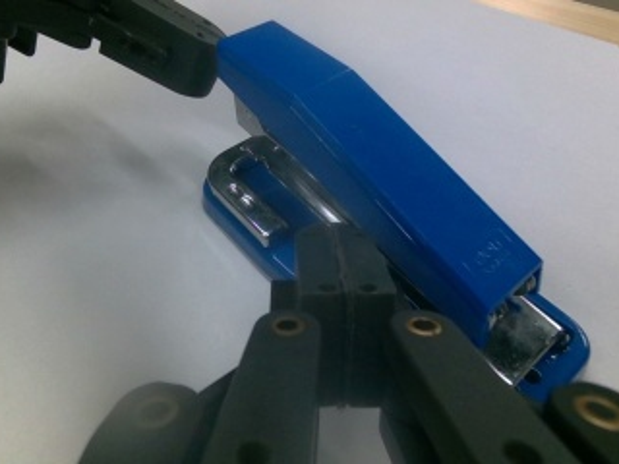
* **depth at the point at x=354, y=258:** 3.3 inches
* **estimated depth of the point at x=43, y=142:** 7.8 inches
* **the point at x=354, y=258 distance from the point at x=378, y=439:** 2.2 inches
* **camera distance the point at x=78, y=149 minus the point at x=378, y=439:** 3.3 inches
* **straight-line distance the point at x=515, y=310 to the point at x=312, y=41:** 8.0 inches
* **extra camera distance the point at x=312, y=41 compared to the point at x=515, y=310:** 5.6 inches
